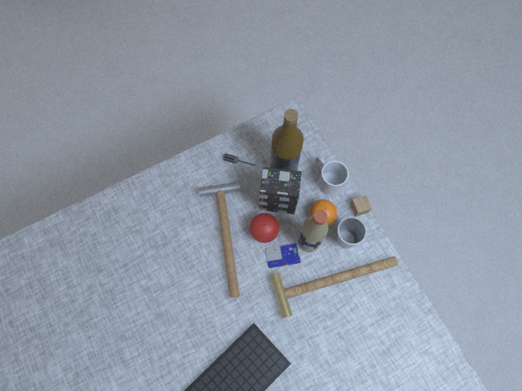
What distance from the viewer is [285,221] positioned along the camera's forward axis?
1.239 m

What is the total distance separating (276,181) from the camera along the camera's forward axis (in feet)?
3.669

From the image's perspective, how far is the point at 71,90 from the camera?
7.306ft

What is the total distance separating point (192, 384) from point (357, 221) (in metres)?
0.554

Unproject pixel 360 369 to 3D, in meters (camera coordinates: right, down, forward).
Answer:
(0.240, 0.418, 1.121)

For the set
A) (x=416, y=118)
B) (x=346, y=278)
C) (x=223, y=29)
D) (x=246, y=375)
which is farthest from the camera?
(x=223, y=29)

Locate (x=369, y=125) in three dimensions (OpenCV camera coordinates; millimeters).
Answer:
(509, -326, 2179)

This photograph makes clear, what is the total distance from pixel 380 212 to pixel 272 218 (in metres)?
0.995

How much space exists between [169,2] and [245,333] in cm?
188.9

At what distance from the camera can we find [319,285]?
1.161 m

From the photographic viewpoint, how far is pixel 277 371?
1102 millimetres

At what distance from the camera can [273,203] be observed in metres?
1.178

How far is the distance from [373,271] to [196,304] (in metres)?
0.455

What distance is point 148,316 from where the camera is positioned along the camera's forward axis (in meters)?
1.157

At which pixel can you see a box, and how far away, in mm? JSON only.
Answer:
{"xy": [279, 190], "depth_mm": 1111}

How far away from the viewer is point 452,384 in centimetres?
111.2

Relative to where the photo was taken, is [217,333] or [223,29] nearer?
[217,333]

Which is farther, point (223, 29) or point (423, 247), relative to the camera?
point (223, 29)
